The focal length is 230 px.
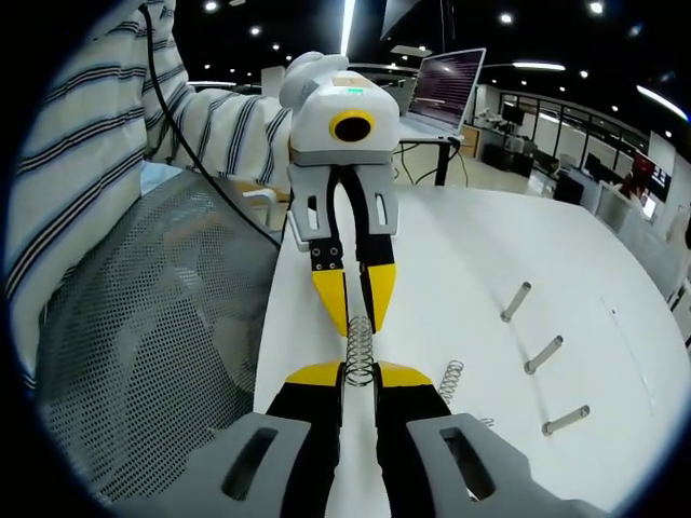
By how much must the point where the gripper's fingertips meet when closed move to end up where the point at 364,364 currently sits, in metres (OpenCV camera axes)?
(0.002, -0.004, -0.004)

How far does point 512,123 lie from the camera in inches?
133.29

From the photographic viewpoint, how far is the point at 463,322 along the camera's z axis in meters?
0.236

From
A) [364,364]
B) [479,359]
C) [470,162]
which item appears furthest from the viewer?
[470,162]

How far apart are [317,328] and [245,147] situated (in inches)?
8.64

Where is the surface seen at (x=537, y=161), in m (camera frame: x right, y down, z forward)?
(3.904, -2.187, 3.357)

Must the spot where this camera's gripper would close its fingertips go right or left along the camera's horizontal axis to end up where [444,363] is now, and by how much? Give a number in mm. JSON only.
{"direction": "right", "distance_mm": 85}

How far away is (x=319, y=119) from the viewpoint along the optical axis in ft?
0.375

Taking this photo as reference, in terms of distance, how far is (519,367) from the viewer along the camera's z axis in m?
0.183

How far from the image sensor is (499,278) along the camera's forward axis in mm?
290

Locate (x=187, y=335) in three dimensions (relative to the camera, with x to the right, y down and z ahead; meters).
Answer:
(-0.158, 0.068, 0.166)

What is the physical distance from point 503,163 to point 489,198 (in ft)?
15.053

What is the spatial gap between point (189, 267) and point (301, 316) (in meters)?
0.137

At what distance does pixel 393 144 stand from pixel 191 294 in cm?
22.9

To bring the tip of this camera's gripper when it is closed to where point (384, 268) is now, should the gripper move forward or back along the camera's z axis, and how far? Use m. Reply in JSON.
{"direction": "forward", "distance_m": 0.031}

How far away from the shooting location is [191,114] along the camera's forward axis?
0.582ft

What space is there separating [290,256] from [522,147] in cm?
534.2

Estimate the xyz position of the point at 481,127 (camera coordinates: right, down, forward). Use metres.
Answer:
(2.716, -2.916, 3.733)

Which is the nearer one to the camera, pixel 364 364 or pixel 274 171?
pixel 364 364

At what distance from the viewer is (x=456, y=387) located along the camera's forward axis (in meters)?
0.177

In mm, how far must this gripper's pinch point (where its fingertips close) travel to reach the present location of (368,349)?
13

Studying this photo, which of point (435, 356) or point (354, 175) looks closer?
point (354, 175)

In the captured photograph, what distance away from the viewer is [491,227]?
16.00 inches

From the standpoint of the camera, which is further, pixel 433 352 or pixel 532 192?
pixel 532 192

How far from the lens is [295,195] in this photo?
15.7 centimetres

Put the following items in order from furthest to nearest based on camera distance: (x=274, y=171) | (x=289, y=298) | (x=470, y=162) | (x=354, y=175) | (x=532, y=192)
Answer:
(x=470, y=162) → (x=532, y=192) → (x=289, y=298) → (x=274, y=171) → (x=354, y=175)

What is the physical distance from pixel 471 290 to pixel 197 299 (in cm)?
32.6
